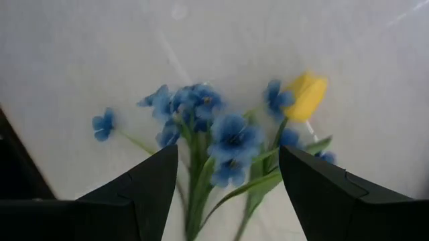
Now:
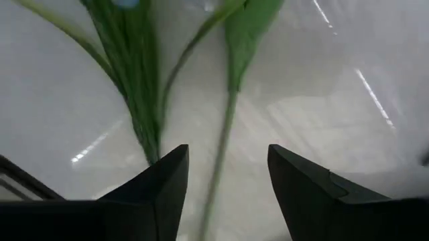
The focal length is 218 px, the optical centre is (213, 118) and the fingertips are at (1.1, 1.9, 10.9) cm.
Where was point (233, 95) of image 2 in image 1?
[246, 219]
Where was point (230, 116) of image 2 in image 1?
[243, 228]
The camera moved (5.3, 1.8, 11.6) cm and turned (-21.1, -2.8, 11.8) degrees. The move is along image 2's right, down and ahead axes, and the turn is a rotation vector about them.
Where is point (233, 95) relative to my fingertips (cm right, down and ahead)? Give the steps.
Same point in image 1: (246, 219)
Lens distortion: small, but the point shifts too little to triangulate reliably
Depth ≈ 13.7 cm
Right of the camera = (x - centre x) * depth / focal length = (233 - 213) * 13.7 / 218 = 1.3 cm
Down from the camera = (y - centre y) * depth / focal length = (95 - 118) * 13.7 / 218 = -1.4 cm
From the fingertips = (right, down, depth) - fingertips = (1.3, -1.4, 13.7) - (1.1, 1.9, 10.9) = (0.2, -3.3, 2.8) cm
Between the fingers? no
